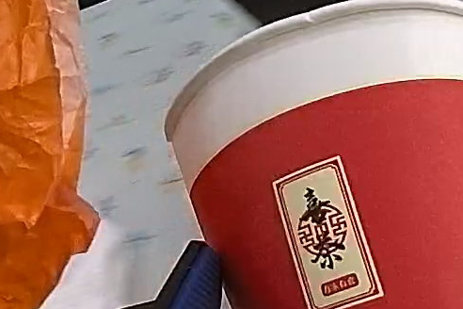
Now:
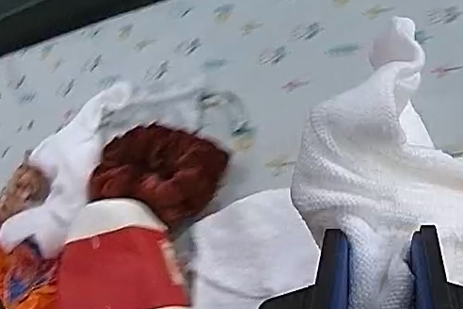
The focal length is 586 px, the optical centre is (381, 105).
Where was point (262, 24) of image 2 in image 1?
hidden
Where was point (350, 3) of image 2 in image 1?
[114, 45]
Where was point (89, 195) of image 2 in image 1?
out of view
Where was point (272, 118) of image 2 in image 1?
hidden
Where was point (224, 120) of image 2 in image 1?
hidden
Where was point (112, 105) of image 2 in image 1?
out of view
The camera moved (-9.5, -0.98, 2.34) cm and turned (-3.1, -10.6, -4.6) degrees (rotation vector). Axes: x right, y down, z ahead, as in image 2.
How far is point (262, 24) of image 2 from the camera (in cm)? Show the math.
Match in image 1: hidden, so can't triangulate
Estimated depth ≈ 42.5 cm
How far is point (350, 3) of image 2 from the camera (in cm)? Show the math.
Match in image 1: (114, 45)
Lens distortion: too large to triangulate
Estimated depth ≈ 41.6 cm
